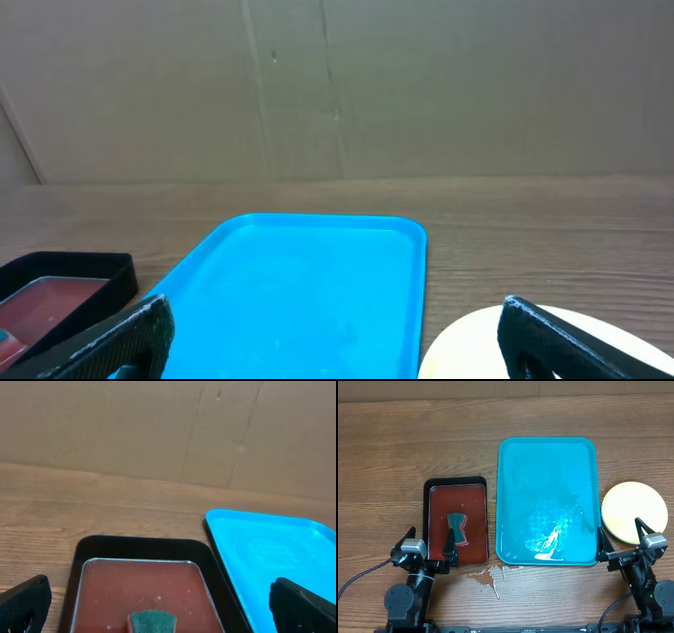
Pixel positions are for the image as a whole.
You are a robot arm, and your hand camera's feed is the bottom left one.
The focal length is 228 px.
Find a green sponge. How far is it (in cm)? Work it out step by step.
Position in the image: (152, 622)
Opposite edges: (130, 621), (175, 621)
Apparent size = 175 − 130 = 45 px
Actual size ≈ 4.7 cm
Distance from the camera = focal length × actual size / apparent size = 228 × 4.7 / 45 = 23.8 cm
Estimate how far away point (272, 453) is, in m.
0.629
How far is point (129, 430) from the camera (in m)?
0.559
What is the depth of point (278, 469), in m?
0.656
